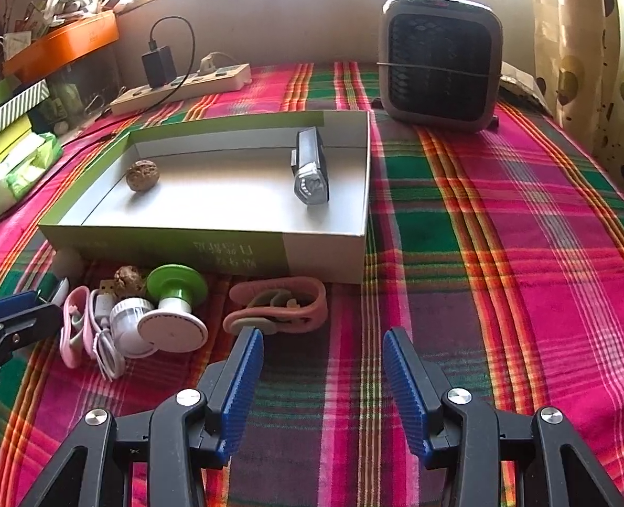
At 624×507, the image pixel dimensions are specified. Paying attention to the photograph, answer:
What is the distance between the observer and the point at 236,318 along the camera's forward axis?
0.142 meters

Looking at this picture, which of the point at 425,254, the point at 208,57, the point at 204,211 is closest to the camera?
the point at 425,254

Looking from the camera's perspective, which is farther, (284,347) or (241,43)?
(241,43)

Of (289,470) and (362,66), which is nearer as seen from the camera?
(289,470)

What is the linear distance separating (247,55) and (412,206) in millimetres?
522

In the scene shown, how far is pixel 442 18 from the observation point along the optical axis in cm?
20.5

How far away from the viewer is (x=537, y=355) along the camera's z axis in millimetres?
124

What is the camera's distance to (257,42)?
51.6cm

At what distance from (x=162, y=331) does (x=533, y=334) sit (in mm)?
181

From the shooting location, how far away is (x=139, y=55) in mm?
536

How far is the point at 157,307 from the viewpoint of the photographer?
153 millimetres

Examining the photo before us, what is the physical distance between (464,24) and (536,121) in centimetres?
19.3

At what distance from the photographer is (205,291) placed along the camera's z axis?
0.516 feet

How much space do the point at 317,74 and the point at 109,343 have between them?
47.1 cm

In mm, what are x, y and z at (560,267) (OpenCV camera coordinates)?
(156, 9, 158)

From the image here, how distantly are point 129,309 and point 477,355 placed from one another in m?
0.167

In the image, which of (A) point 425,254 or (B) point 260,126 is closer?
(A) point 425,254

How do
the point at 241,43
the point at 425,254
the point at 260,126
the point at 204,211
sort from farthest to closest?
the point at 241,43 > the point at 260,126 > the point at 204,211 > the point at 425,254

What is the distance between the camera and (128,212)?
234mm

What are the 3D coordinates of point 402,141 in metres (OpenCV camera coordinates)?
(0.082, -0.102, 0.272)

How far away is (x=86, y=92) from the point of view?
486mm

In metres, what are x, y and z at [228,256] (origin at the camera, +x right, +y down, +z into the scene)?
(-0.043, 0.002, 0.165)

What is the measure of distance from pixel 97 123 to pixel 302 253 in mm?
555
